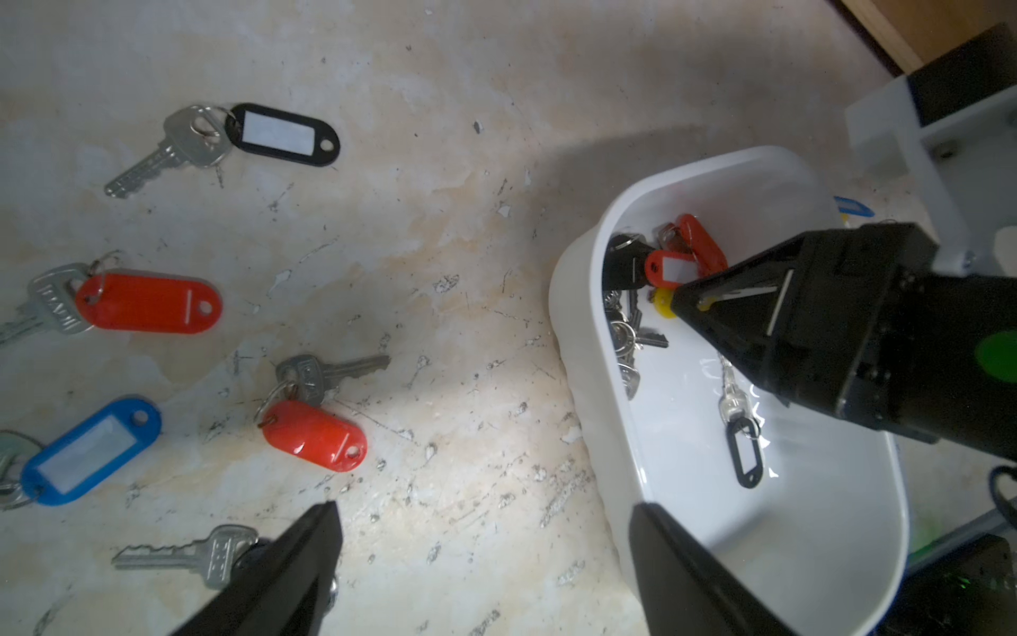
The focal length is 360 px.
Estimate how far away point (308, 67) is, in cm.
17.7
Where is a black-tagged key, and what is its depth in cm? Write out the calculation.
Position in the image: (266, 131)
Edge pixels: (277, 158), (288, 112)
Size in the image = √((288 - 277)² + (158 - 112)²) = 47 px
Real size ≈ 2.2 cm
Distance from the camera = focal length × real size / size in the image = 360 × 2.2 / 47 = 16.9 cm
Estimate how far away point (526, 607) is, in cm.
19.8
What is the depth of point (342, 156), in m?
0.179
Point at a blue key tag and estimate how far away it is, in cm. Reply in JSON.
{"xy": [104, 442], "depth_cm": 14.6}
